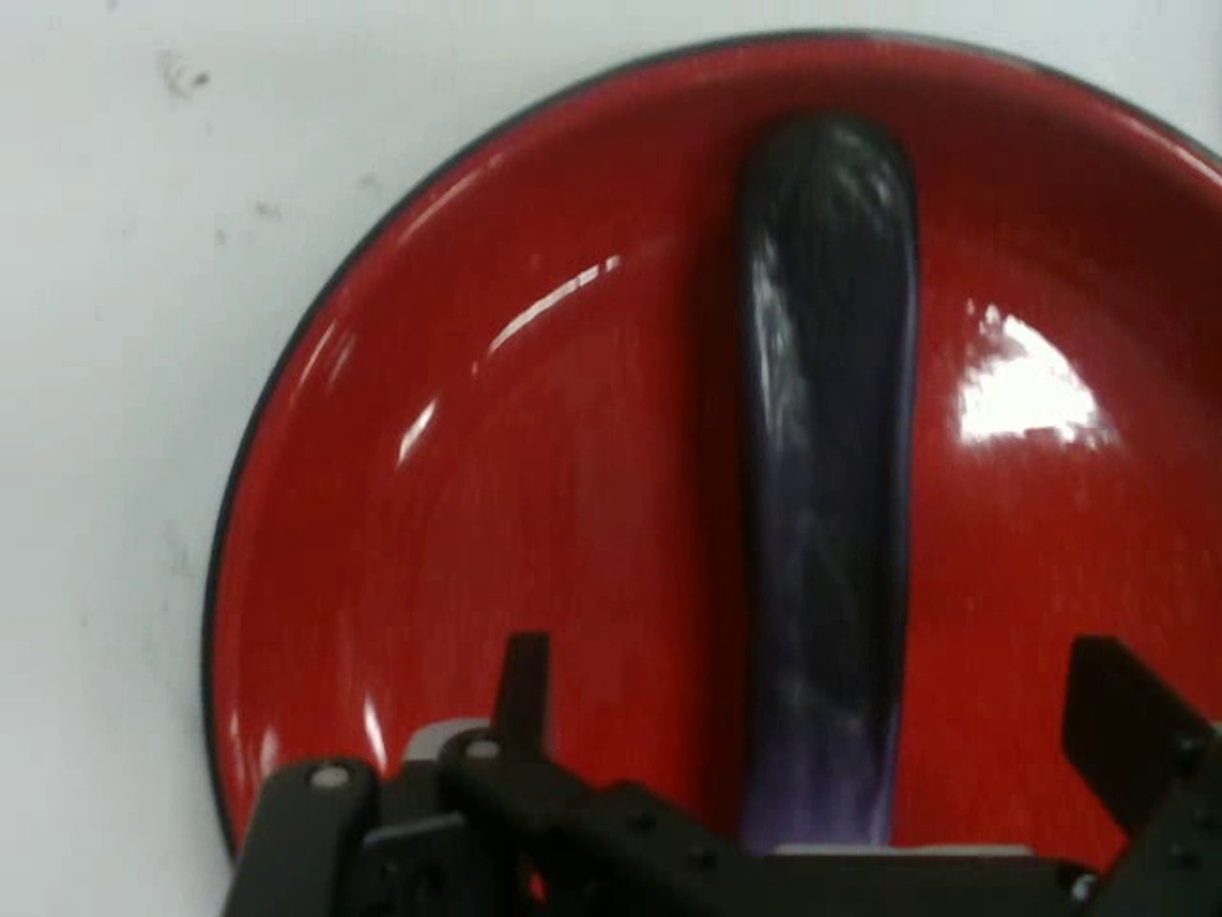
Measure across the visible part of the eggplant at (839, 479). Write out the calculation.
True size ≈ 3.4 cm
Endpoints: (745, 480), (907, 479)
Size in pixels = √((907 − 745)² + (480 − 479)²) = 162 px
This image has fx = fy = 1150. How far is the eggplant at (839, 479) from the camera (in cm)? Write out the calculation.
Distance = focal length × true size ÷ size in pixels = 1150 × 3.4 ÷ 162 = 24.1 cm
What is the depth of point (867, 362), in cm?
24.4
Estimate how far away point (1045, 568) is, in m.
0.251
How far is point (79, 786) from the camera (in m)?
0.267
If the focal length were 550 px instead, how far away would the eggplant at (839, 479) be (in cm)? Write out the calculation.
Distance = focal length × true size ÷ size in pixels = 550 × 3.4 ÷ 162 = 11.5 cm
